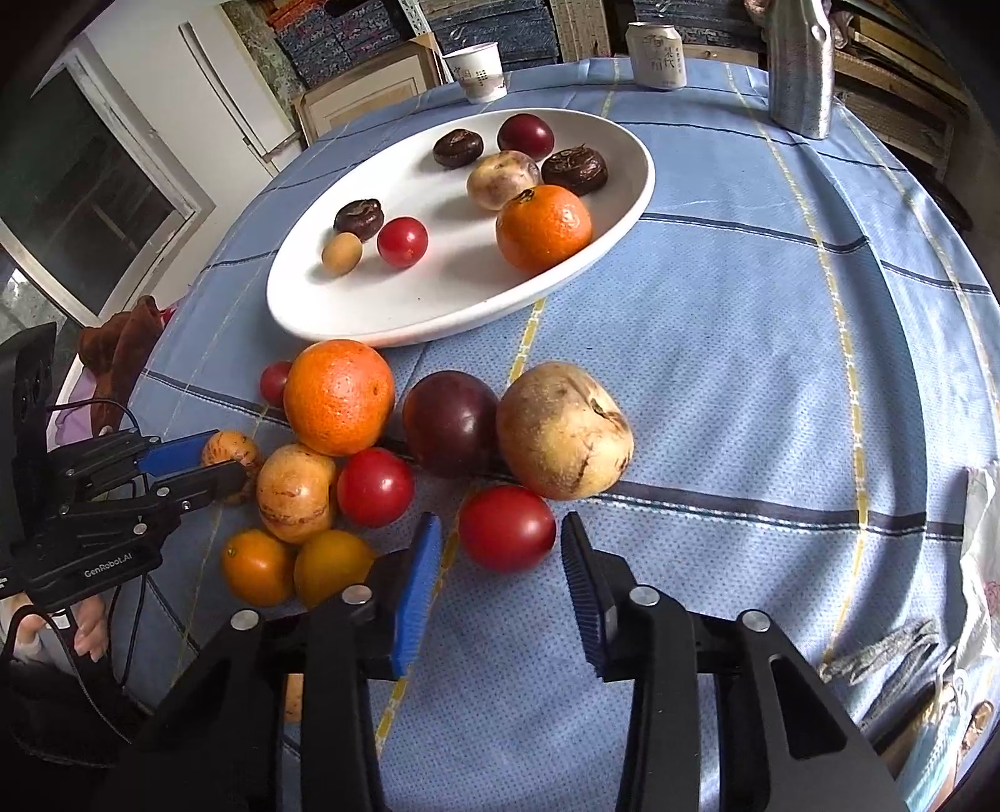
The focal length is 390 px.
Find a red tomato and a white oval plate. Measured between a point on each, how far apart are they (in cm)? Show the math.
Red tomato: at (505, 525), depth ≈ 11.5 cm
White oval plate: at (463, 286), depth ≈ 19.0 cm
Difference across the image ≈ 10.5 cm
Depth difference = 19.0 − 11.5 = 7.5 cm
Distance = √(difference across the image² + depth difference²) = √(10.5² + 7.5²) = 12.9 cm
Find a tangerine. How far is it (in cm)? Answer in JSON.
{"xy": [543, 227], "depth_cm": 14.5}
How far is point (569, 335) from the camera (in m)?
0.171
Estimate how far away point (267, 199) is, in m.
0.416
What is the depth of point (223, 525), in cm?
18.5
